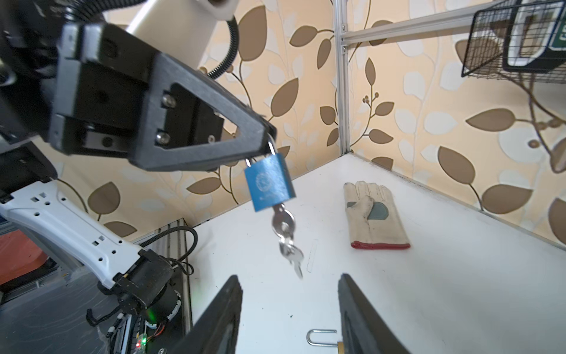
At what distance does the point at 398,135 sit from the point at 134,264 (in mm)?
777

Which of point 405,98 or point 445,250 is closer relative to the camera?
point 445,250

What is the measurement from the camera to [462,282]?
1.259 ft

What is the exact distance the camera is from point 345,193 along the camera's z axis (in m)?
0.643

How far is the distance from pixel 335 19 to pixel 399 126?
16.63 inches

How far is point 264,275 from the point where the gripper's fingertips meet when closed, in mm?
418

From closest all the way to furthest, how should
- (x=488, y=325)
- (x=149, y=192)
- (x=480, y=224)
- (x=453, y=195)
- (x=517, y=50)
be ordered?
1. (x=517, y=50)
2. (x=488, y=325)
3. (x=480, y=224)
4. (x=453, y=195)
5. (x=149, y=192)

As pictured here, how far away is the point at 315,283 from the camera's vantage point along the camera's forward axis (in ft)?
1.415

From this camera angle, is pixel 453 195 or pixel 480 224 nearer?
pixel 480 224

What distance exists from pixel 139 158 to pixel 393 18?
716 mm

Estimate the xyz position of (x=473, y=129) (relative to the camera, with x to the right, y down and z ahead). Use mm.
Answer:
(453, -100, 491)

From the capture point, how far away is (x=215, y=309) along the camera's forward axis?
0.072 m

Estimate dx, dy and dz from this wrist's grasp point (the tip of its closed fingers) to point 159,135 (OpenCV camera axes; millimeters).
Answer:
(-75, -70, 21)

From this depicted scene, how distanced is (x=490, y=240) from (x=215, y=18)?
2.090 feet

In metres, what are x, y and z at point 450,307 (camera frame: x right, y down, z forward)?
(0.285, 0.227, 0.354)

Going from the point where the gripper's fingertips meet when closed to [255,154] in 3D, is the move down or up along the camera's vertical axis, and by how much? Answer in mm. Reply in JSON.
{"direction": "up", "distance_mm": 59}

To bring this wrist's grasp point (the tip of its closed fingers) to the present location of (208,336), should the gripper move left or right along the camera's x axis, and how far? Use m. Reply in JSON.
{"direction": "left", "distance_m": 0.025}

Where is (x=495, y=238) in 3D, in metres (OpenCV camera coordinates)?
(0.463, 0.140, 0.446)

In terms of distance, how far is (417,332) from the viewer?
0.333 meters

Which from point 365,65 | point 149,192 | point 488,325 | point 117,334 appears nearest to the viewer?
point 488,325

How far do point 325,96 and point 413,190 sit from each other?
18.21 inches

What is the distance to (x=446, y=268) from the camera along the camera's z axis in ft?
1.349

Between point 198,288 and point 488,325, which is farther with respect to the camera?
point 198,288

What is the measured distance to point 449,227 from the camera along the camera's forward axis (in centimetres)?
49.1

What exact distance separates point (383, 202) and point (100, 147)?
0.611m

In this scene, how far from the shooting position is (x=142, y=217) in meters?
0.645

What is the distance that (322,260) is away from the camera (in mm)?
475
